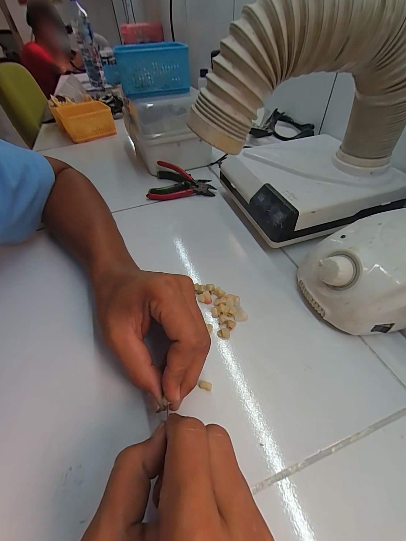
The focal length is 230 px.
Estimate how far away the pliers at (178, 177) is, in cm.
45.0
